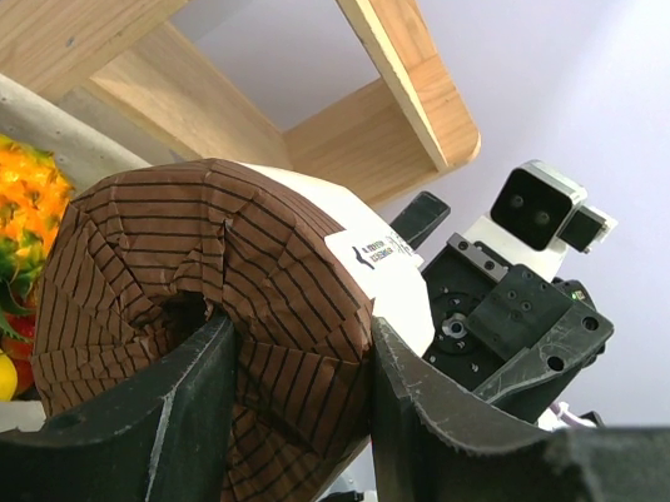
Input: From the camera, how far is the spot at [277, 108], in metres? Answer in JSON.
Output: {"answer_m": 0.864}
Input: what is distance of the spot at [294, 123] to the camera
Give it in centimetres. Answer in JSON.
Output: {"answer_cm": 85.8}
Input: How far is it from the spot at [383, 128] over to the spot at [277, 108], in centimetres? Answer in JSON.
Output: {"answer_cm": 26.4}
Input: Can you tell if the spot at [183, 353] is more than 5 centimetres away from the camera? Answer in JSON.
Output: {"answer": true}
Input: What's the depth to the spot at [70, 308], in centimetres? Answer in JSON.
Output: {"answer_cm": 14.6}
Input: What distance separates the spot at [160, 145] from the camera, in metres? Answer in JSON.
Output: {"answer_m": 0.515}
